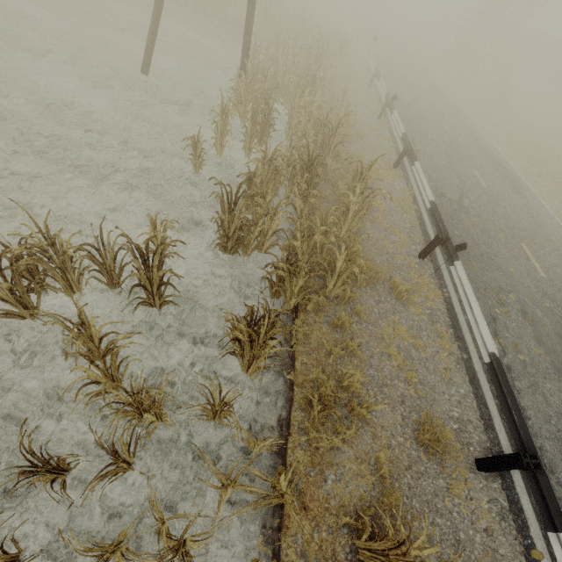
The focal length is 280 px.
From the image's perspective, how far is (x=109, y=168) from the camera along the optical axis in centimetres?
737

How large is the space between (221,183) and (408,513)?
6043 millimetres

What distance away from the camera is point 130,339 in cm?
489

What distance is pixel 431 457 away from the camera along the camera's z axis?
4.60 meters

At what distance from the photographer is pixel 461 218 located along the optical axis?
31.7 feet

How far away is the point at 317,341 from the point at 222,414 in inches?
90.4

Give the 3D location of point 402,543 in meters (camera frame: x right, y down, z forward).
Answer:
(1.33, 2.88, 3.08)

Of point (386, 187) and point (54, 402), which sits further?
point (386, 187)

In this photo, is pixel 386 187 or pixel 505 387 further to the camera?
pixel 386 187

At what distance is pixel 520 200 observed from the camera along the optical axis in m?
12.1

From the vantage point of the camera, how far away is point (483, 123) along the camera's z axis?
794 inches

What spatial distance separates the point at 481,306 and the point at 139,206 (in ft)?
29.0

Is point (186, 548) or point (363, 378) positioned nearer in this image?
point (186, 548)

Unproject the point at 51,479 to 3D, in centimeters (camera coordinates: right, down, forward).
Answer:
(-252, 217, 309)

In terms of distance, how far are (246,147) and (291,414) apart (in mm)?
7782

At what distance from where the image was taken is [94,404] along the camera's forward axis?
4199mm

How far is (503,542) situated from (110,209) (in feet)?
30.9

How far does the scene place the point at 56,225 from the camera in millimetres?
5906

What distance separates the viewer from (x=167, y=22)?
15664 mm

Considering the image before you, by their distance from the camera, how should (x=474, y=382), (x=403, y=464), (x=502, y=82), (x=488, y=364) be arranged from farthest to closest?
1. (x=502, y=82)
2. (x=474, y=382)
3. (x=488, y=364)
4. (x=403, y=464)

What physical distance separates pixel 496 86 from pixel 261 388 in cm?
3390

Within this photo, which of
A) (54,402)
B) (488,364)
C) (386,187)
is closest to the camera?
(54,402)

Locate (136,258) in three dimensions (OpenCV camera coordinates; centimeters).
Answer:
(-218, -34, 425)
